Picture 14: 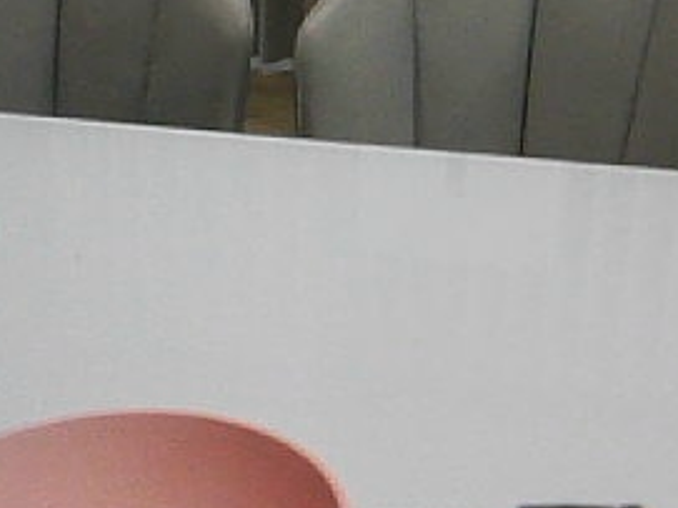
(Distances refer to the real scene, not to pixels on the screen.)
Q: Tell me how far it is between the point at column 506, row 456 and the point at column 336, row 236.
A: 26.1 cm
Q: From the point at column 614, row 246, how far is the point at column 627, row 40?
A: 58.8 cm
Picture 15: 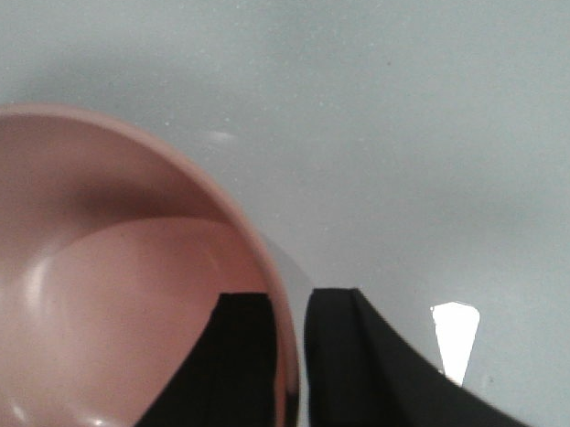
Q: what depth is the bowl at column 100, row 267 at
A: 16.4 cm
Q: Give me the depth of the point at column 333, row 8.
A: 15.4 cm
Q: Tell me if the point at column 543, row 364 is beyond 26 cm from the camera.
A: no
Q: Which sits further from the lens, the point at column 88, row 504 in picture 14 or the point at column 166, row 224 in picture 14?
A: the point at column 166, row 224 in picture 14
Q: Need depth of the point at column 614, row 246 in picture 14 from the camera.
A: 75.2 cm
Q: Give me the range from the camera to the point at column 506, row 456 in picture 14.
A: 51.8 cm
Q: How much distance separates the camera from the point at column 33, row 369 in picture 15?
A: 15.7 cm
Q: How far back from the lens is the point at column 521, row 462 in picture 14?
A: 51.4 cm
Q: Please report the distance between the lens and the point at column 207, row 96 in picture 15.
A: 16.1 cm
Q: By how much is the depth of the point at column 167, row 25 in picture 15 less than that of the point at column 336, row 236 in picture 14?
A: 59.3 cm
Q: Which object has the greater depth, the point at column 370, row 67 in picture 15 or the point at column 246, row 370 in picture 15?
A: the point at column 370, row 67 in picture 15
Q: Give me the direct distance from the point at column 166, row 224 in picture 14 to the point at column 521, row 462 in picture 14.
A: 32.0 cm
